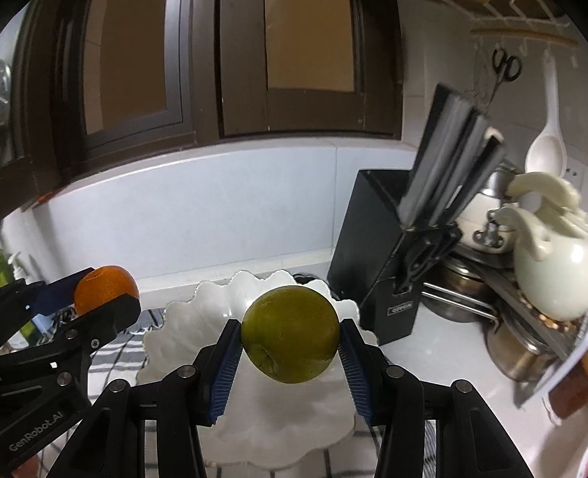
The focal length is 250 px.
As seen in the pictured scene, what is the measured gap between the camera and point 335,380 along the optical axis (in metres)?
0.260

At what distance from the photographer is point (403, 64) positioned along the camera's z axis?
1.222 ft

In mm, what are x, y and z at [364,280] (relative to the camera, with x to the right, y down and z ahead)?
(89, 51, 297)

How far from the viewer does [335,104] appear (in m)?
0.398

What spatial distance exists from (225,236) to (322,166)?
0.631 ft

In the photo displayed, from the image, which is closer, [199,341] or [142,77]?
[199,341]

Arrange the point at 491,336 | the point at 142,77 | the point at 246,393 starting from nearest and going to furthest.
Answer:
1. the point at 246,393
2. the point at 491,336
3. the point at 142,77

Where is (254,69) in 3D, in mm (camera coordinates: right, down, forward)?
(-63, -282, 333)

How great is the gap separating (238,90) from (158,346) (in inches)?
15.72

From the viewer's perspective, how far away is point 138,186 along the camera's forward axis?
308 mm

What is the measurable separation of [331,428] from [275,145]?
1.247ft

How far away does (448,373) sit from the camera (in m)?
0.263

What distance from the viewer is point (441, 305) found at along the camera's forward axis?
358mm

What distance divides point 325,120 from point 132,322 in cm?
42.2

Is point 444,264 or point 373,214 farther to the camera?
point 444,264

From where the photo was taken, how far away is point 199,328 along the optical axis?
0.323 meters

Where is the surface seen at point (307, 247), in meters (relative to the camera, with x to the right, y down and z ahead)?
(0.024, 0.016, 0.445)

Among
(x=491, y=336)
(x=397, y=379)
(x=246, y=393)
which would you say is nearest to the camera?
(x=397, y=379)

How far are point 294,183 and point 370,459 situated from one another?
0.392 m

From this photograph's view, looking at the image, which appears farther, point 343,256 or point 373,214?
point 343,256

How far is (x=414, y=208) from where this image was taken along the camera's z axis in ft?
0.671

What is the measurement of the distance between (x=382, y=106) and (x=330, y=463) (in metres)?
0.575

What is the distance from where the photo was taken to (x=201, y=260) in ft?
1.305
